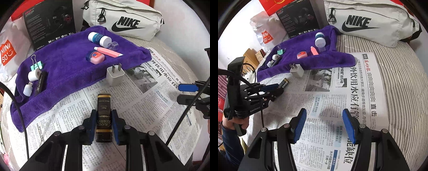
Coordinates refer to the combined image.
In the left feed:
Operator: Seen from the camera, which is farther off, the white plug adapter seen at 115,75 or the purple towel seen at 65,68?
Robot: My answer is the purple towel.
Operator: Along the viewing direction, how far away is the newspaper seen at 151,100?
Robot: Close to 5.5 inches.
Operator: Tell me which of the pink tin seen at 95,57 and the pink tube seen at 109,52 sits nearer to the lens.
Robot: The pink tin, I think.
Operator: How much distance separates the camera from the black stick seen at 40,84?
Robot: Looks like 5.4 inches.
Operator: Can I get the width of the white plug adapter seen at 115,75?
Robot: Best guess: 1.4 inches.
